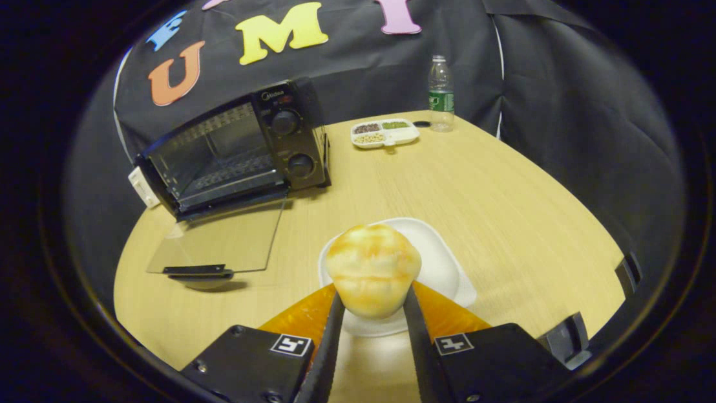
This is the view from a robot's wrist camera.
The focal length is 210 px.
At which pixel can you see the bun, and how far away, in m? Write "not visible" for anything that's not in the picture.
(373, 269), 0.13m

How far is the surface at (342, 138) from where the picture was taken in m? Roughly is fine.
0.50m

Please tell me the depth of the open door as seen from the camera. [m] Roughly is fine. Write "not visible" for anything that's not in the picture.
0.27m

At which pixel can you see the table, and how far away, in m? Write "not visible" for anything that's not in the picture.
(506, 213), 0.23m

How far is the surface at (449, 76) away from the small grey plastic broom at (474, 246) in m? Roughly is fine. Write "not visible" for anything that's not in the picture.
not visible

